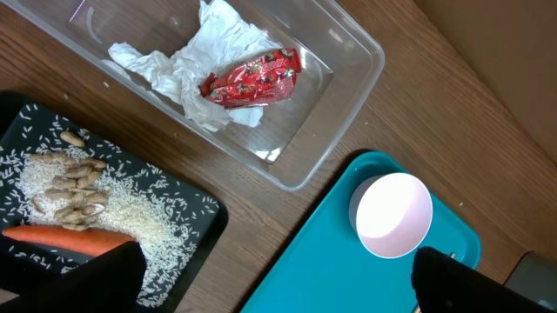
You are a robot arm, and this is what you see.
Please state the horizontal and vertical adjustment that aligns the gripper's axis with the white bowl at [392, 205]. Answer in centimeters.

Move 16.6 cm to the right and 17.7 cm down.

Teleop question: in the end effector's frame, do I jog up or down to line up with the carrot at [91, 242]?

To aim directly at the carrot at [91, 242], the end effector must shift, in its own frame, down.

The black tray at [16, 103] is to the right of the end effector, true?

No

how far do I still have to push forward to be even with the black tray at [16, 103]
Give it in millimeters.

About 226 mm, forward only.

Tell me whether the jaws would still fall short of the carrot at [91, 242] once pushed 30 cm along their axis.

No

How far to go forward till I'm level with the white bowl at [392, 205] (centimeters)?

Looks like 27.4 cm.

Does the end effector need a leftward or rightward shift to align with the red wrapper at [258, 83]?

I'd say left.

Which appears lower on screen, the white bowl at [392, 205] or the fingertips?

In the photo, the fingertips appear lower than the white bowl at [392, 205].

